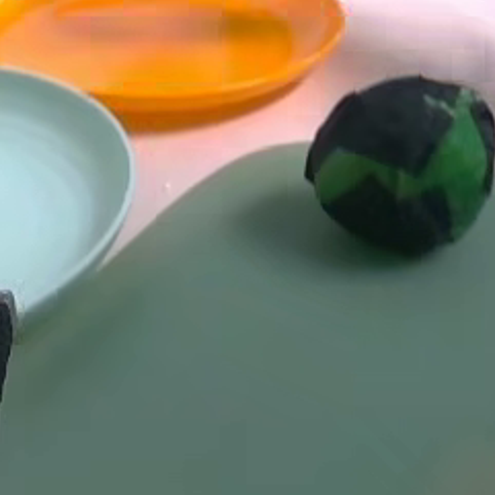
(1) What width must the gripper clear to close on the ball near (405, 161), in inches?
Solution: about 2.3 inches
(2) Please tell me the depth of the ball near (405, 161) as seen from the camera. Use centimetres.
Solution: about 25.5 centimetres
